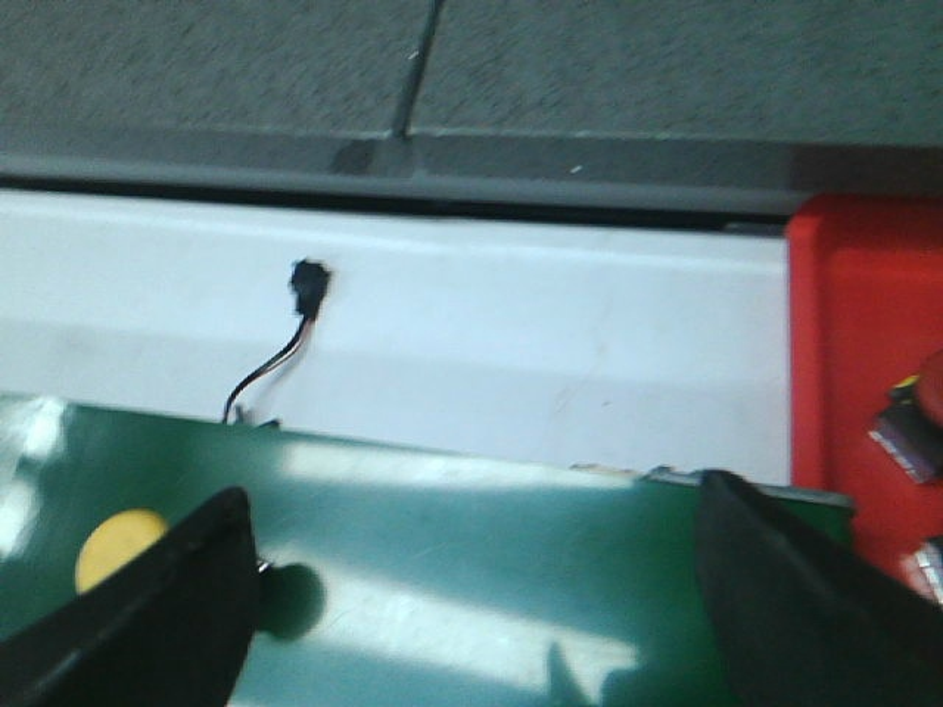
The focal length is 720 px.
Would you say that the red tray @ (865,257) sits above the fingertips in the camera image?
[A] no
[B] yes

[B] yes

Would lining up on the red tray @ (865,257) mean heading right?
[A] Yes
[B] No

[A] Yes

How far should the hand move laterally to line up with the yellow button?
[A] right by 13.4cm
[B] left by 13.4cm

[B] left by 13.4cm

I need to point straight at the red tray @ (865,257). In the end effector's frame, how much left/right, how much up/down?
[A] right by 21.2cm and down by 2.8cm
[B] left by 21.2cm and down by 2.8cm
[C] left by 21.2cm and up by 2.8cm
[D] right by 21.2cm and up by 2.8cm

[A] right by 21.2cm and down by 2.8cm

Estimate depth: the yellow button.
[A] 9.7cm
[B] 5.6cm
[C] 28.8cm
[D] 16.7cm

[C] 28.8cm

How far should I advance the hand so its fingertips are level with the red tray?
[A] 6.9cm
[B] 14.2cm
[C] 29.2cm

[C] 29.2cm

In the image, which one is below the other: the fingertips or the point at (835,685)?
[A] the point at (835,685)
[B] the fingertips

[A] the point at (835,685)

